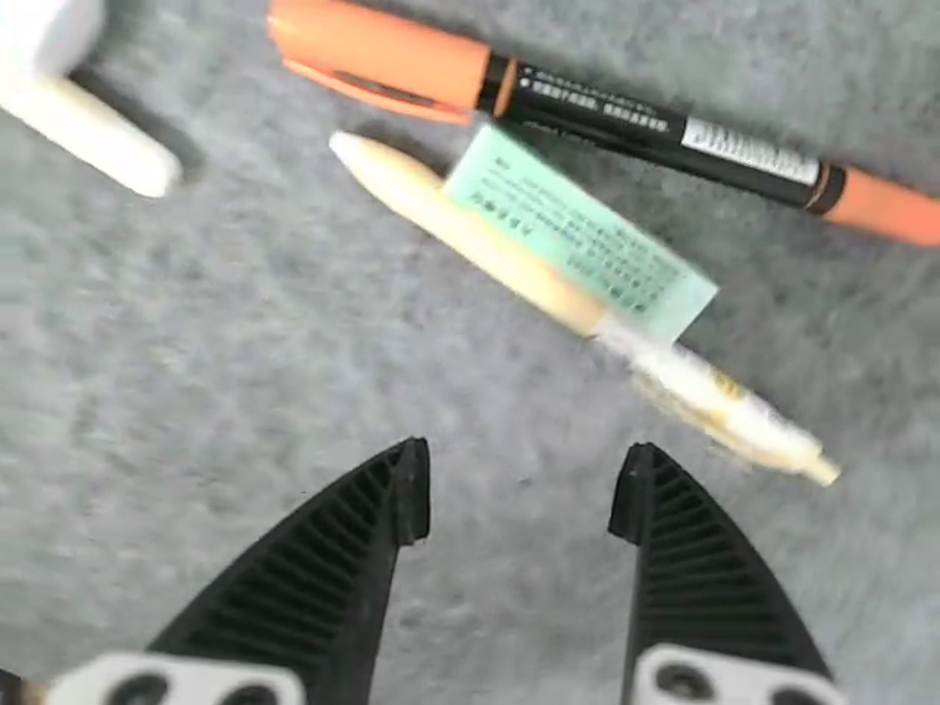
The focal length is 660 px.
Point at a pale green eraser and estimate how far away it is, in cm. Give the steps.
Position in the image: (497, 179)
Edges: (464, 155), (696, 315)
Span in pixels = sqrt((696 - 464)^2 + (315 - 155)^2) = 282 px
True span: about 6.0 cm
Depth = focal length * true span / span in pixels = 660 * 6.0 / 282 = 14.0 cm
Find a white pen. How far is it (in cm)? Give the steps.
Position in the image: (696, 392)
Edges: (332, 137), (829, 483)
Span in pixels = sqrt((829 - 332)^2 + (483 - 137)^2) = 606 px
True span: about 14.9 cm
Depth = focal length * true span / span in pixels = 660 * 14.9 / 606 = 16.2 cm
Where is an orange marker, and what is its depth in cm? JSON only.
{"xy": [406, 66], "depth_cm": 12.9}
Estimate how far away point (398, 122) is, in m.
0.144
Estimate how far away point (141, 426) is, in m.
0.177
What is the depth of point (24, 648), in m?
0.216
